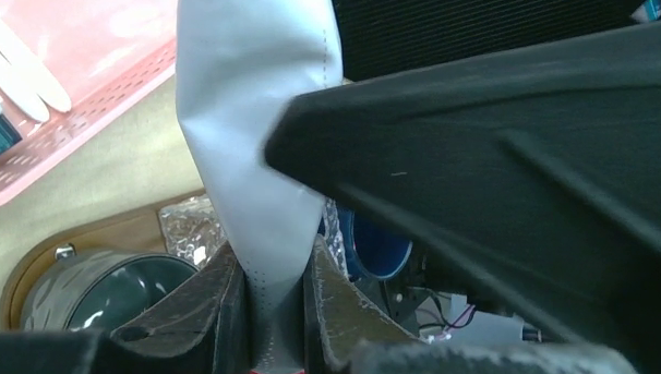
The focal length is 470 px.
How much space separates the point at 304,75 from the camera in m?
0.089

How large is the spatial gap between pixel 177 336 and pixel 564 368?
5.4 cm

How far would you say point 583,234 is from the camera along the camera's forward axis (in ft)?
0.257

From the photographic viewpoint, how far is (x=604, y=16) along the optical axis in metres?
0.112

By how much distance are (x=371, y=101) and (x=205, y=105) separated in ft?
0.129

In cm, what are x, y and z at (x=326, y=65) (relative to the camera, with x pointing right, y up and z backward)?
(-0.1, 2.3, -8.9)

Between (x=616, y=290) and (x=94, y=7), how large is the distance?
35.9cm

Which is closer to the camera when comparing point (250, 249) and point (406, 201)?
point (406, 201)

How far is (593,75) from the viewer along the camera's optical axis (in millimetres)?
64

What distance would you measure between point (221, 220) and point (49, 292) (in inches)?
7.92

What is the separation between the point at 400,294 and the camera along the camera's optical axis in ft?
1.935

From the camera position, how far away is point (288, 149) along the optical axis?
73 mm

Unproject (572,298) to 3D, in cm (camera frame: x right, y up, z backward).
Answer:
(4.2, -1.9, -8.4)

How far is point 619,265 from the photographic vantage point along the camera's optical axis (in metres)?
0.082

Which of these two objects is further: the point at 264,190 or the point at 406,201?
the point at 264,190

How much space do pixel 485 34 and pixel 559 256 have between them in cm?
5.8

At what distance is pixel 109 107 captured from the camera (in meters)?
0.268

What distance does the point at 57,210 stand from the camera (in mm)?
313

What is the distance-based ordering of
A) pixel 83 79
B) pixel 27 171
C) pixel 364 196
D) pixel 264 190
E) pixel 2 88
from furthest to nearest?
pixel 83 79 → pixel 2 88 → pixel 27 171 → pixel 264 190 → pixel 364 196

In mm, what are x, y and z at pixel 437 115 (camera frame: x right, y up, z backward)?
(15, 10, -68)

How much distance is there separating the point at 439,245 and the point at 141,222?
29.7 cm

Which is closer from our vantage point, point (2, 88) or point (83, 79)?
point (2, 88)

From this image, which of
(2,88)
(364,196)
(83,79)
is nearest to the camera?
(364,196)
